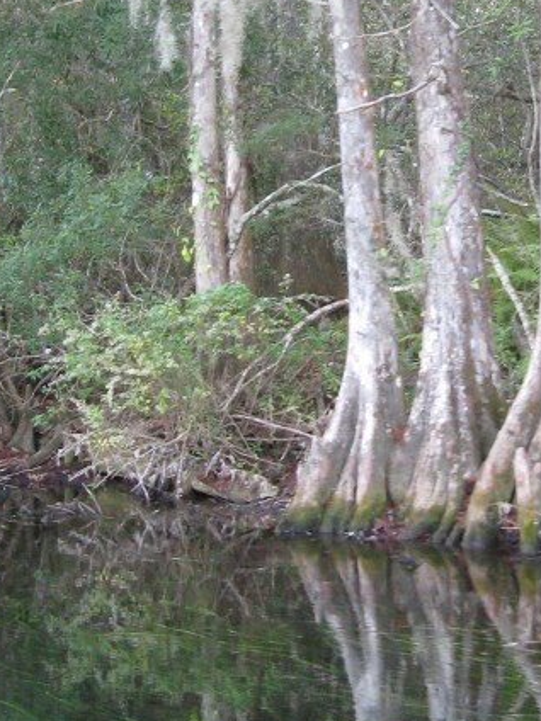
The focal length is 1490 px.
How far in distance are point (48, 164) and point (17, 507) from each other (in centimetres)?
430

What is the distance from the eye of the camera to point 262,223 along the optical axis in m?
14.9

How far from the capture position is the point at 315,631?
7.81 meters

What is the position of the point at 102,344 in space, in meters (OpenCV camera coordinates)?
(-1.41, -0.15, 12.92)

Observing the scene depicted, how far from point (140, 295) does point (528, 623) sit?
768 centimetres

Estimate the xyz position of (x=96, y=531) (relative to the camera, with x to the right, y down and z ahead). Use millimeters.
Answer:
(-1335, 1309, 11923)

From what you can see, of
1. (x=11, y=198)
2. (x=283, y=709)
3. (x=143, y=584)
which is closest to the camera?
(x=283, y=709)

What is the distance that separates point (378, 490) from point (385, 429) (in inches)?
18.3

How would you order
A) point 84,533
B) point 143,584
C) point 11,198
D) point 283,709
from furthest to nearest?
point 11,198 → point 84,533 → point 143,584 → point 283,709

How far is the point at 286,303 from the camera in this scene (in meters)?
12.2

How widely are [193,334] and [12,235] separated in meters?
3.99

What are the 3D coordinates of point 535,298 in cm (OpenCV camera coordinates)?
(209, -48, 1167)

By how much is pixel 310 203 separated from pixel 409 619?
294 inches

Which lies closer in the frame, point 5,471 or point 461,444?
point 461,444

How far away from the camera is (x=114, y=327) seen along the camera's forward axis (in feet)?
40.0

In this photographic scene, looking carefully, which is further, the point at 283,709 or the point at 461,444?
the point at 461,444

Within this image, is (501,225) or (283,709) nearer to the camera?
(283,709)

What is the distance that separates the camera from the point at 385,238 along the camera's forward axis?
1114 centimetres

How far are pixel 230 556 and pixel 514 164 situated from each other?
19.1 ft

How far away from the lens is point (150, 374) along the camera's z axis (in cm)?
1188

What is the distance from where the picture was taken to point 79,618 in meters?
8.47

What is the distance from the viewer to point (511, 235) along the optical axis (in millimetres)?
12583

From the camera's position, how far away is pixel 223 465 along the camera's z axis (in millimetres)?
12457
